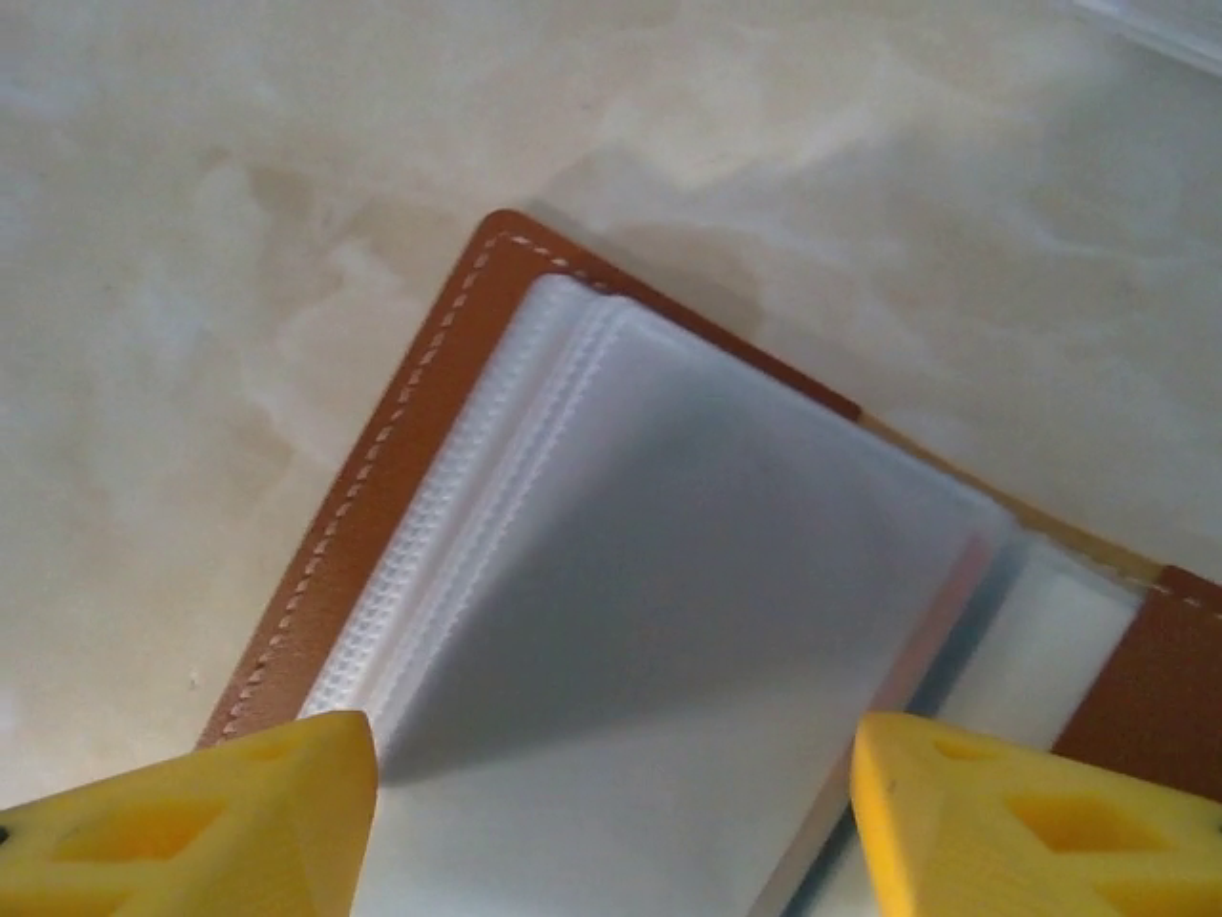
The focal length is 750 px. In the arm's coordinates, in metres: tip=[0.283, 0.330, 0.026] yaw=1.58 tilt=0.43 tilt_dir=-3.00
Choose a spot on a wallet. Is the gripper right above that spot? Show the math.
Wallet: pixel (617, 568)
Spot straight below the gripper: (620, 717)
Gap right in the picture: about 0.000 m
Gap up in the picture: about 0.021 m
Picture right, in the arm's axes = (cos(yaw), sin(yaw)) = (cos(1.58), sin(1.58)) = (-0.009, 1.000)
Picture up, in the arm's axes = (-sin(yaw), cos(yaw)) = (-1.000, -0.009)
Move = gap right * picture right + gap up * picture up = 0.000 * (-0.009, 1.000) + 0.021 * (-1.000, -0.009) = (-0.021, 0.000) m
New position = tip + move = (0.283, 0.330) + (-0.021, 0.000) = (0.262, 0.330) m
Length of the move = sqrt((-0.021)^2 + 0.000^2) = 0.021 m
Lined up (within 0.02 m)? 0.021 >= 0.02, so no
